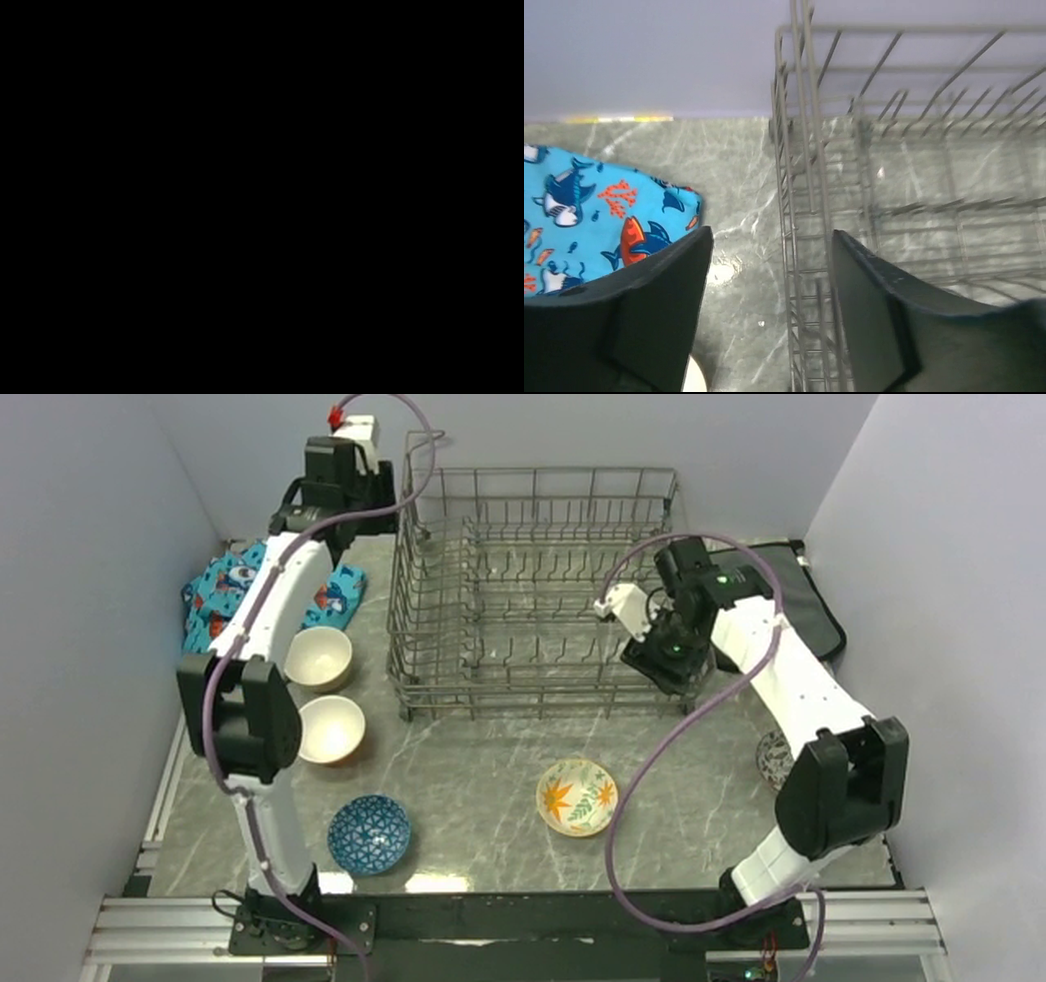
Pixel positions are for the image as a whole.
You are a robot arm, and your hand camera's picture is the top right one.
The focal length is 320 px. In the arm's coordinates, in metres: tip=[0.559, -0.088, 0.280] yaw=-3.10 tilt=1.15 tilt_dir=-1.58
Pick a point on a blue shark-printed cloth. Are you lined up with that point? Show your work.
Blue shark-printed cloth: at (590, 213)
Going straight down, the gripper lands at: (759, 267)
Gap right in the picture ≈ -0.194 m
Gap up in the picture ≈ 0.054 m
Picture right, in the arm's axes = (cos(yaw), sin(yaw)) = (cos(-3.10), sin(-3.10)) = (-0.999, -0.042)
Picture up, in the arm's axes = (-sin(yaw), cos(yaw)) = (0.042, -0.999)
Move = gap right * picture right + gap up * picture up = -0.194 * (-0.999, -0.042) + 0.054 * (0.042, -0.999) = (0.196, -0.046) m
Target = tip + move = (0.559, -0.088) + (0.196, -0.046) = (0.755, -0.134) m
Distance to move = sqrt(0.196^2 + (-0.046)^2) = 0.201 m
Lined up (within 0.02 m)? 0.201 >= 0.02, so no
